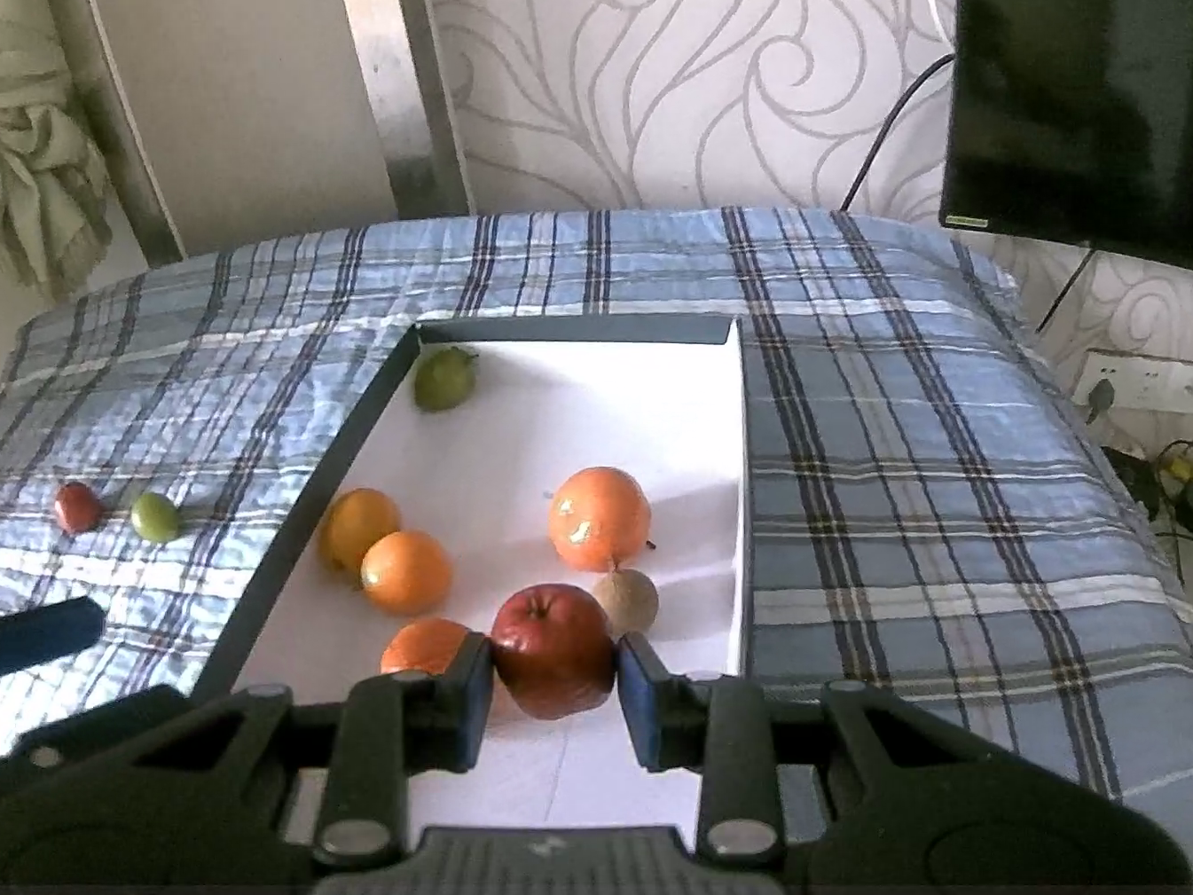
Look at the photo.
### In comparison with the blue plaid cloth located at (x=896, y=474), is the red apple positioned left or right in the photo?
left

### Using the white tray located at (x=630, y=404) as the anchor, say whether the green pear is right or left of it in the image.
left

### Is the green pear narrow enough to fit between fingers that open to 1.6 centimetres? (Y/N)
N

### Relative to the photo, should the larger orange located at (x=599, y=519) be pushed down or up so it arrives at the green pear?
up

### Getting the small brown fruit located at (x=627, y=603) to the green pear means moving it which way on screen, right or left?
left

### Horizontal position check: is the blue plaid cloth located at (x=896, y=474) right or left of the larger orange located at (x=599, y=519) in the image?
right

